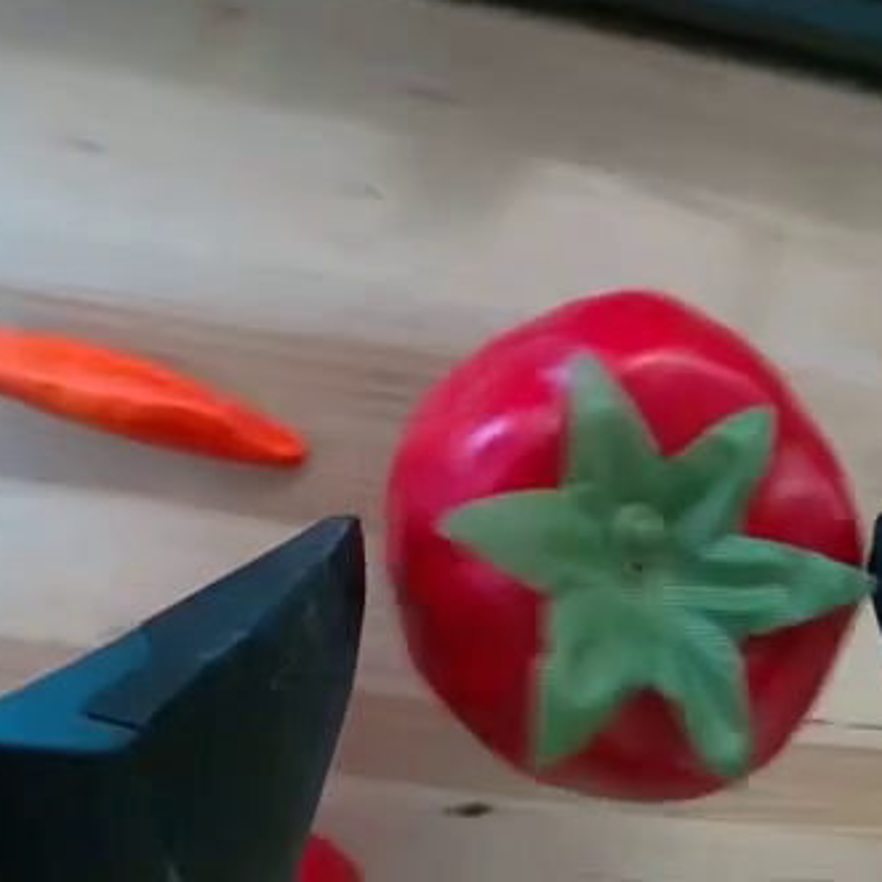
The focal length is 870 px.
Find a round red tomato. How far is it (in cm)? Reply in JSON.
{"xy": [632, 584], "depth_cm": 9.3}
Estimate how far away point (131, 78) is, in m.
0.15
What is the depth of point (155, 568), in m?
0.15
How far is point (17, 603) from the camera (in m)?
0.15
